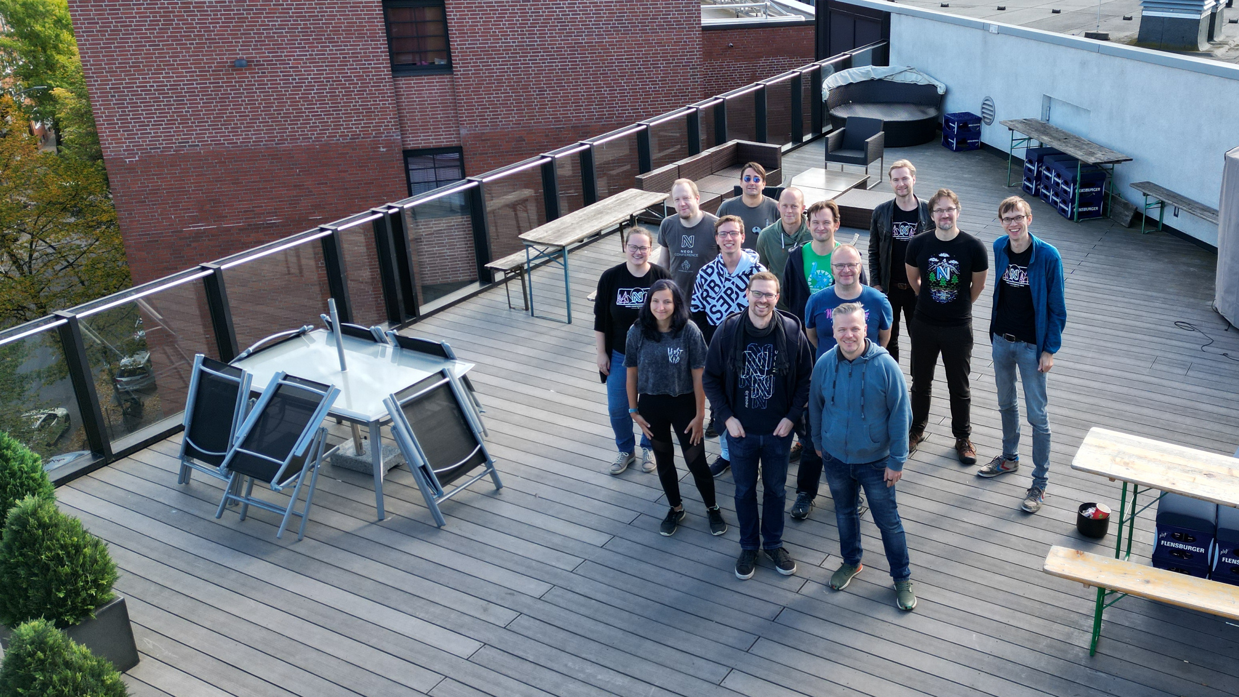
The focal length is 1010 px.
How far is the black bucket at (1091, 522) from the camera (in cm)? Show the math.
Edge pixels: (1093, 502), (1093, 538)
Physical size ≈ 19.7 cm
Size in pixels = 538 - 502 = 36 px
Distance from the camera = focal length × physical size / size in pixels = 1010 × 19.7 / 36 = 552.7 cm
